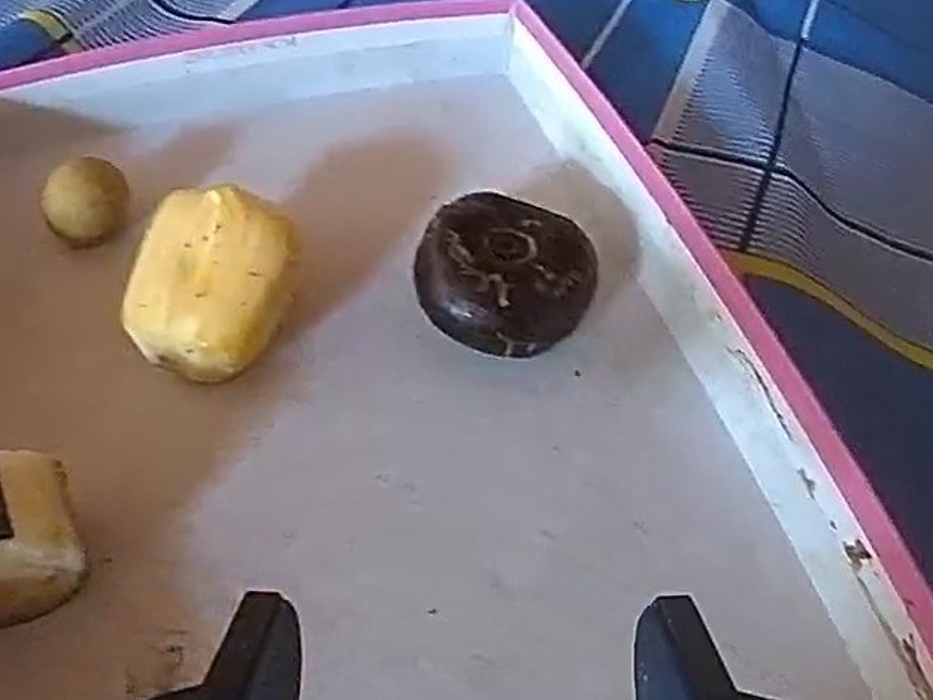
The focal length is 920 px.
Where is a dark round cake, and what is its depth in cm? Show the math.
Position in the image: (505, 272)
Edge pixels: (418, 242), (588, 311)
Size in pixels = √((588 − 418)² + (311 − 242)²) = 183 px
Real size ≈ 4.3 cm
Depth = focal length × real size / size in pixels = 920 × 4.3 / 183 = 21.6 cm
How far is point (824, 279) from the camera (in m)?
0.247
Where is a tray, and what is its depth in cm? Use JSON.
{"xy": [830, 515], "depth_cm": 17.8}
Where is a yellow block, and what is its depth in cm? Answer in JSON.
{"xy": [211, 284], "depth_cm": 19.8}
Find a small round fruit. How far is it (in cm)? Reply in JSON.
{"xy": [87, 202], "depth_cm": 22.5}
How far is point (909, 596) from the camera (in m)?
0.158
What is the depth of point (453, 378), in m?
0.217
